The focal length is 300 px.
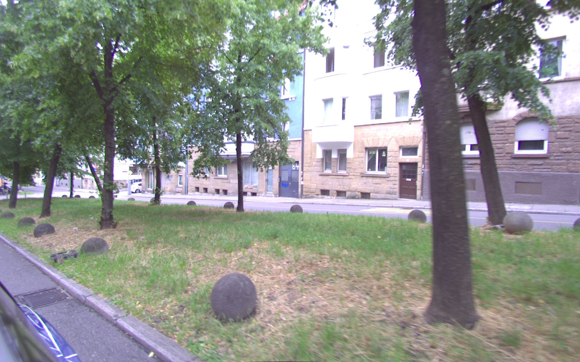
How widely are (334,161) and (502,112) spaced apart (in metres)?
9.60

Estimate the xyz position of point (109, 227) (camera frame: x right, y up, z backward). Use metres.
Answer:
(-4.72, -1.23, -8.07)

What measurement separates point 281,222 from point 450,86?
5810 mm

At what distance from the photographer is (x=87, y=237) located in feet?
24.7

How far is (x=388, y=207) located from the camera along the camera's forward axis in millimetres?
15594

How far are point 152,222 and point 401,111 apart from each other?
1540 cm

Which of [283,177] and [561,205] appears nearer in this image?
[561,205]

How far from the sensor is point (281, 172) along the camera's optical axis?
24255 mm

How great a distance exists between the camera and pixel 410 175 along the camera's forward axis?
64.4ft

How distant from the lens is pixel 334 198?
2069cm

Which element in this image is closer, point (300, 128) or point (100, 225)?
point (100, 225)

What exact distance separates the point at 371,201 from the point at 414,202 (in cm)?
237

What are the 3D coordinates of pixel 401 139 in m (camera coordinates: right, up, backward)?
(6.78, 2.31, -17.62)

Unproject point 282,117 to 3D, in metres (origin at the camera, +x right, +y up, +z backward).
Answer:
(-0.10, 2.48, -12.23)

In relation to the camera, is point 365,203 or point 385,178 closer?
point 365,203

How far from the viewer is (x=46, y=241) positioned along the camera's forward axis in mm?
7641

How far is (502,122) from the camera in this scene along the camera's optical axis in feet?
47.7

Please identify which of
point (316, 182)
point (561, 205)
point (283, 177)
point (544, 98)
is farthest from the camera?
point (283, 177)

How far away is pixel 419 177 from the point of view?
1705cm

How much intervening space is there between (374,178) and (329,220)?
12258mm

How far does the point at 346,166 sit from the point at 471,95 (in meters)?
14.3

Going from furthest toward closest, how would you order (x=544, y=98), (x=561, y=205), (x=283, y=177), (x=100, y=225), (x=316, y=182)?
(x=283, y=177) → (x=316, y=182) → (x=544, y=98) → (x=561, y=205) → (x=100, y=225)

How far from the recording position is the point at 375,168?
62.1 feet
